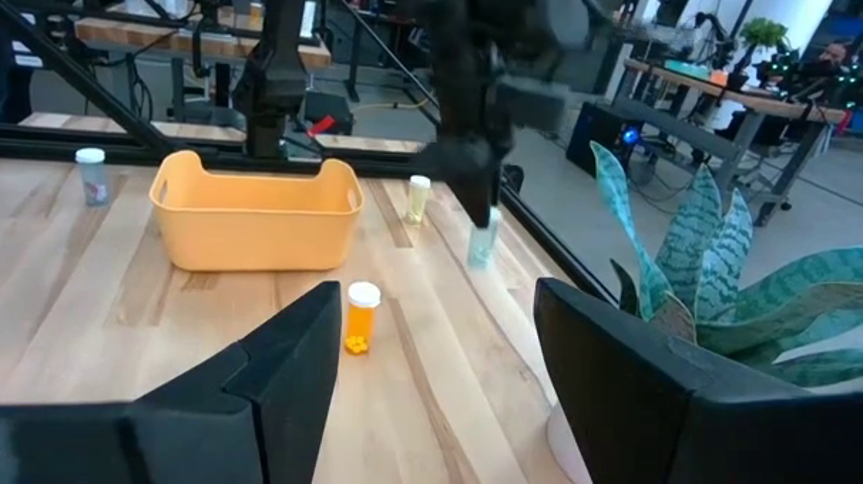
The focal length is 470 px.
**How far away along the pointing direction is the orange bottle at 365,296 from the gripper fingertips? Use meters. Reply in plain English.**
Along where the gripper points, the separation between its tips and the orange bottle at 365,296 is 0.23 meters.

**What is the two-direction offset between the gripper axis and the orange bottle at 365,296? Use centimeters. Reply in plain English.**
The sideways and vertical offset from the gripper's axis to the orange bottle at 365,296 is 4 centimeters left and 13 centimeters down.

